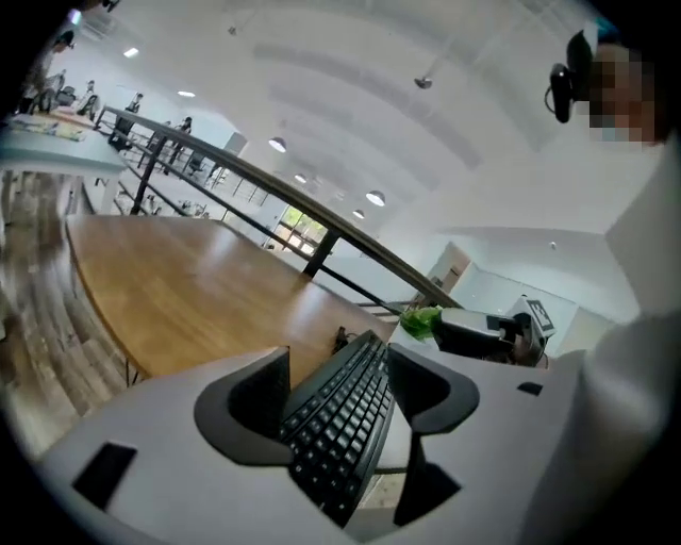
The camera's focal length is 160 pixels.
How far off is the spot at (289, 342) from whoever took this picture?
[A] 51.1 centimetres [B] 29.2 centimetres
[B]
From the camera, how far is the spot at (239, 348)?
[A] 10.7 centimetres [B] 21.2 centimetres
[B]
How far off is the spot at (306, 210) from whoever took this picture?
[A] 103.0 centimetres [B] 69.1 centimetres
[B]
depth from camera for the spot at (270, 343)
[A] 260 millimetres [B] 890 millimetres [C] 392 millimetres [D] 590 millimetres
[A]
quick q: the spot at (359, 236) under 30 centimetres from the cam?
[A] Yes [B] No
[B]
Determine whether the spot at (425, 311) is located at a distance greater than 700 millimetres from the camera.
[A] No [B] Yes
[A]
